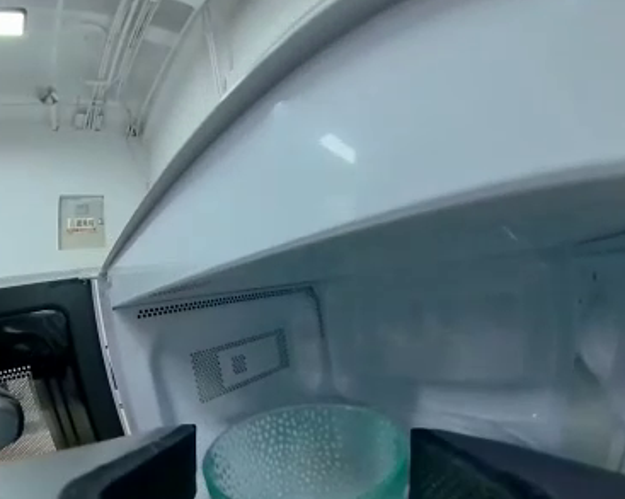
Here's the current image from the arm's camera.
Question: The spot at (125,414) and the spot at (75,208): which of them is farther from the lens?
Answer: the spot at (75,208)

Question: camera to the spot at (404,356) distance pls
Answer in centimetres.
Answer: 28.2cm

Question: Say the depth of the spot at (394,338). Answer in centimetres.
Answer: 29.3cm

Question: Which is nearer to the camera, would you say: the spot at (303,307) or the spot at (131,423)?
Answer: the spot at (131,423)

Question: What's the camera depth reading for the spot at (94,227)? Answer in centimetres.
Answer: 207.9cm

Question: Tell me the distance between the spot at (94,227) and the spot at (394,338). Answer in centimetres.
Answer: 287.4cm

